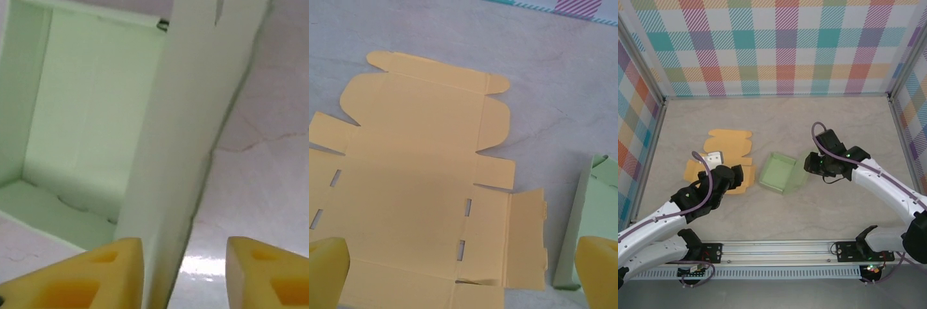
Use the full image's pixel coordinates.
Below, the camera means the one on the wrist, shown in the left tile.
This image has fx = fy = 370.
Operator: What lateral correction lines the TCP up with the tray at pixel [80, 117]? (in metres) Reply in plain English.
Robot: In the left-right direction, the tray at pixel [80, 117] is displaced from the claw by 0.074 metres left.
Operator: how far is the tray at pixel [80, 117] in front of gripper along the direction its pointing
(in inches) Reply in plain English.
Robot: The approach-axis offset between the TCP and the tray at pixel [80, 117] is 7.0 inches.
